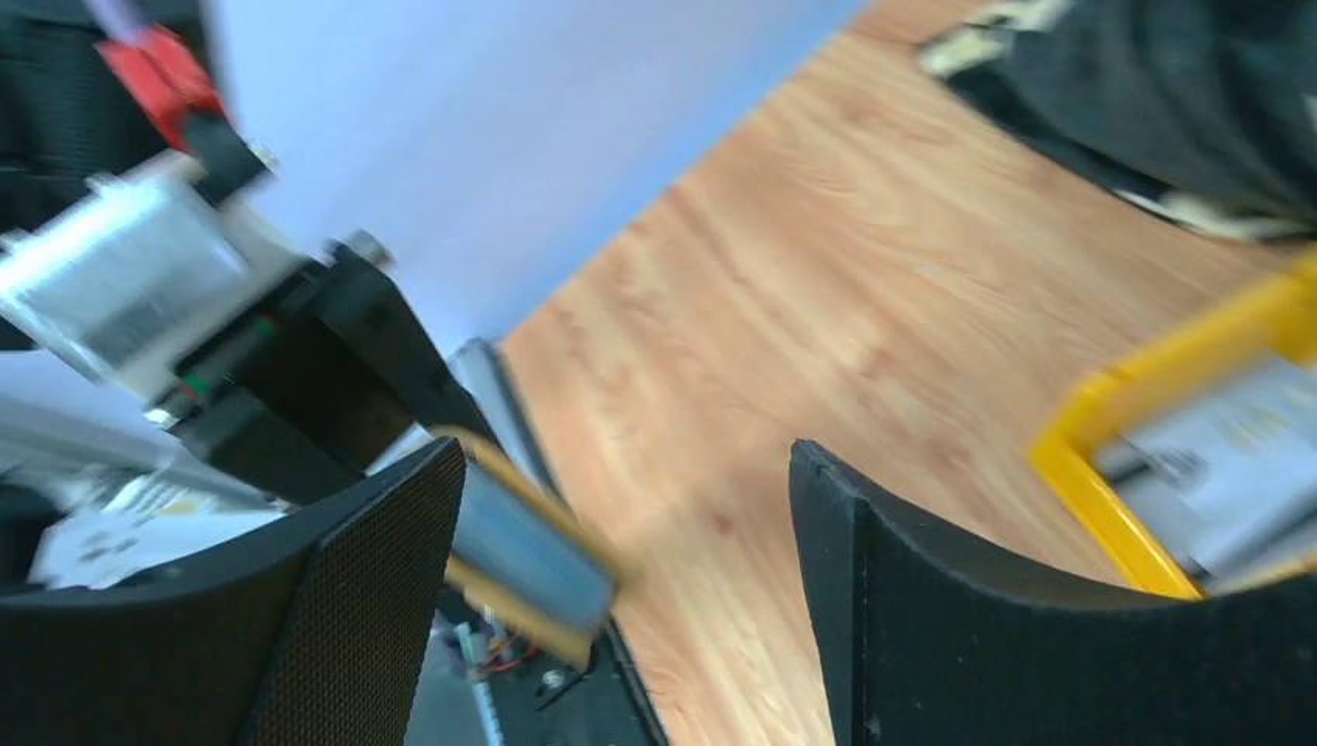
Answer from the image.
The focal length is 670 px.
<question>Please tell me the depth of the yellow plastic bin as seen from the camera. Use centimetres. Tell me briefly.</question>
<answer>The camera is 33.5 cm from the yellow plastic bin.</answer>
